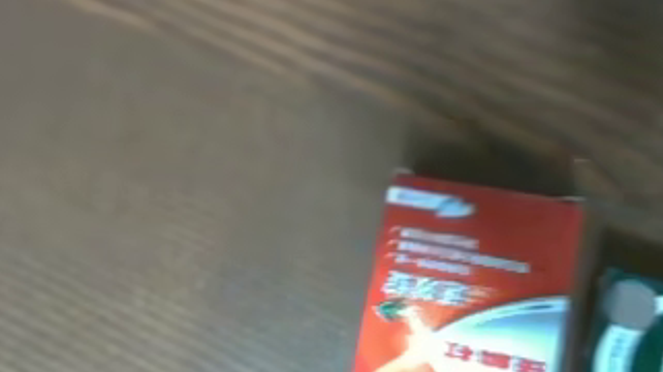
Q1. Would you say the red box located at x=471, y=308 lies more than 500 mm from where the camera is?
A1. no

